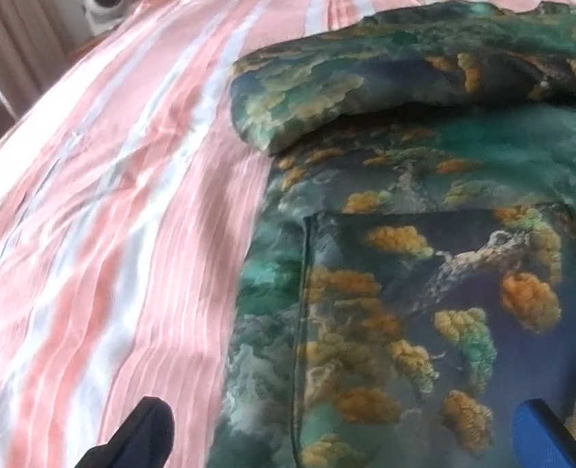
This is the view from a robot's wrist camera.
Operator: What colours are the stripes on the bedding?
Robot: The stripes are pink and white.
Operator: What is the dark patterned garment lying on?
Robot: It is lying on a striped cloth that looks like bedding.
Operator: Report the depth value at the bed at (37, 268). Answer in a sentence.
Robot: The depth of the bed at (37, 268) is 31.5 cm.
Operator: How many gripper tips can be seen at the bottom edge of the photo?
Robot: Two gripper tips can be seen at the bottom edge.
